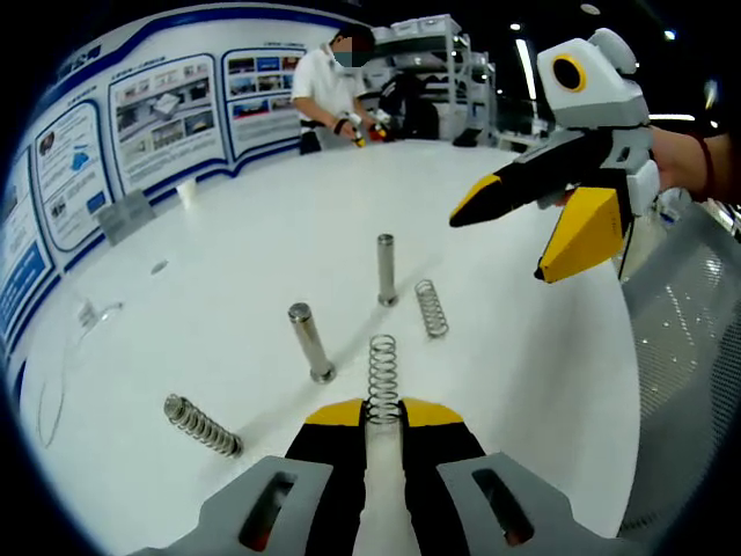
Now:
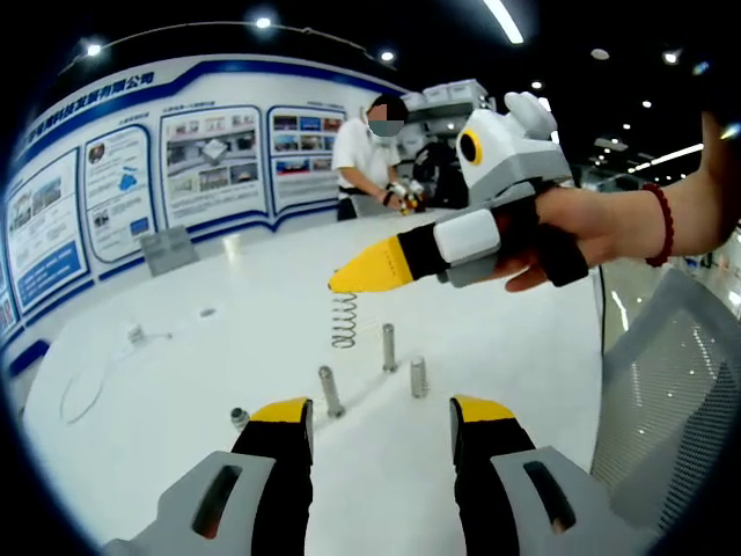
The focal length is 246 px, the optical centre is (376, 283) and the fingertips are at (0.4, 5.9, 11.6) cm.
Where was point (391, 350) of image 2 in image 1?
[390, 272]
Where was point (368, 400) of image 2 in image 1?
[365, 348]
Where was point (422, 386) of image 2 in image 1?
[438, 320]
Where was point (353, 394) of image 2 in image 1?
[343, 342]
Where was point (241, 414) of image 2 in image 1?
[176, 403]
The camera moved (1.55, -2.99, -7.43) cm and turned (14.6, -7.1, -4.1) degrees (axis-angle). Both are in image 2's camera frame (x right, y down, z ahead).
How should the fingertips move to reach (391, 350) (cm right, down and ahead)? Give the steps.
In image 1: (390, 272)
Lens distortion: small
Corrected for the turn = (390, 272) rotated by (-14.6, 7.1, 4.1) degrees = (420, 338)
Disparity in x = 420 - 391 = 29 px
Pixels from centre = 420 - 376 = 44 px
Depth = (focal length * move right - pixels from centre * move ahead) / disparity = (246 * 1.55 - 44 * (-7.43)) / 29 = (381.3 - (-326.92)) / 29 = 708.22 / 29 = 24.4 cm
Right of the camera: about 1.6 cm
Down from the camera: about 6.8 cm
From the fingertips = (right, down, depth) - fingertips = (1.6, 6.8, 24.4) - (0.4, 5.9, 11.6) = (1.2, 0.9, 12.8) cm
If I closed now, would that point be between the fingertips? no
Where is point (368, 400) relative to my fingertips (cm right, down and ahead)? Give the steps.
In image 1: (365, 348)
Lens distortion: too large to triangulate
Estimated depth: about 22.6 cm
Right of the camera: about -0.8 cm
Down from the camera: about 11.6 cm
From the fingertips = (right, down, depth) - fingertips = (-0.8, 11.6, 22.6) - (0.4, 5.9, 11.6) = (-1.2, 5.7, 11.0) cm
If I closed now, would that point be between the fingertips? no
